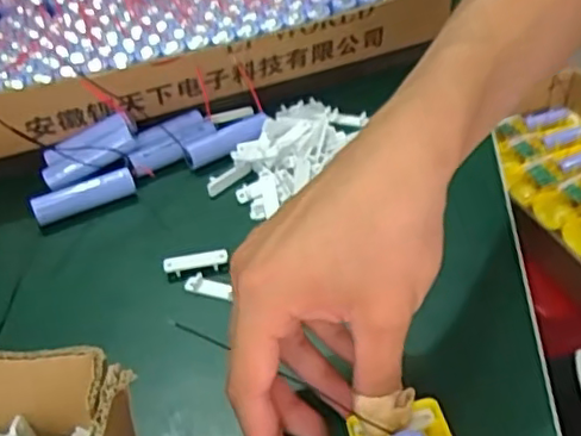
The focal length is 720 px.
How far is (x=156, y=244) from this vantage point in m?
0.452

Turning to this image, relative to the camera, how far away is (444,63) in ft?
1.045

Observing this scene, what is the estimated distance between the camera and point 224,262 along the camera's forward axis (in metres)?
0.423

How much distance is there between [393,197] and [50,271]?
243 mm

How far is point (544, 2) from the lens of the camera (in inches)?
13.82

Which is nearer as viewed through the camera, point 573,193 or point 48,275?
point 48,275

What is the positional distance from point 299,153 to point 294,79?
0.308 ft

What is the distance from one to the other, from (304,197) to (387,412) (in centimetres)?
9.9

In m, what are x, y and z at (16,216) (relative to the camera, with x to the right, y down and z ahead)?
(-0.181, -0.001, 0.479)

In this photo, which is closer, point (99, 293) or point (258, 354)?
point (258, 354)

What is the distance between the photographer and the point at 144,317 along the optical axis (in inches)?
15.98

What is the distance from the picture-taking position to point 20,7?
548mm

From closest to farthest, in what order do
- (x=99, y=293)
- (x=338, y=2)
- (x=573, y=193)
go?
(x=99, y=293) < (x=338, y=2) < (x=573, y=193)

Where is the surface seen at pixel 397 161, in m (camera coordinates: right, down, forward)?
(0.044, -0.023, 0.292)

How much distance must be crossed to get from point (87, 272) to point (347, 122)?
0.707 ft

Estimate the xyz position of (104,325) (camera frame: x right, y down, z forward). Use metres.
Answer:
(-0.103, 0.060, 0.401)

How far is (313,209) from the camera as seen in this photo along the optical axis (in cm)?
29.1

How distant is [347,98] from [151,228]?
212mm

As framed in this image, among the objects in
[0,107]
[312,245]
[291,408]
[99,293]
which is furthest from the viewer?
[0,107]

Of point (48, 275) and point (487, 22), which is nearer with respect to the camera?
point (487, 22)

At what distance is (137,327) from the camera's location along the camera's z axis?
401mm

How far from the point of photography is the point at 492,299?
1.245 feet

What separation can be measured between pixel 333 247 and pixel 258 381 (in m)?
0.062
